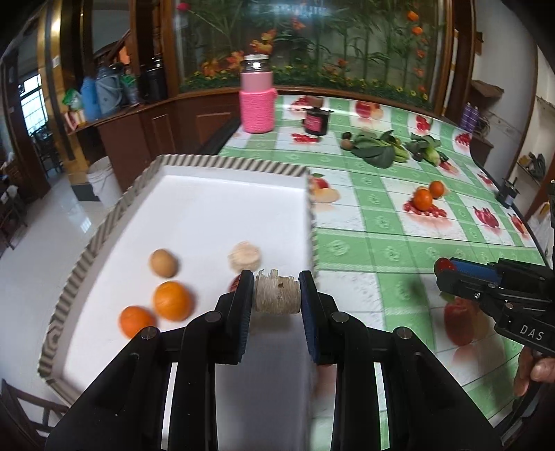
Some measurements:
Input: Depth check: which is nearer the camera, pixel (342, 305) or pixel (114, 102)? Tell me briefly.
Output: Pixel (342, 305), it seems.
Input: What's the distance between pixel (203, 50) and pixel (170, 256)? No need to be exact. Tell me briefly.
Output: Best guess: 1.39 metres.
Input: If I'm looking through this camera, how far away is pixel (222, 212)? No need to be exact. Tell me briefly.
Output: Maybe 0.25 metres.
Input: Give me the depth of pixel (101, 307). No need to be exact. Tell me briefly.
Output: Looks like 0.15 metres.
Input: Can you see whether pixel (203, 50) or pixel (427, 297) is farther from the camera? Tell me briefly.
Output: Looks like pixel (203, 50).
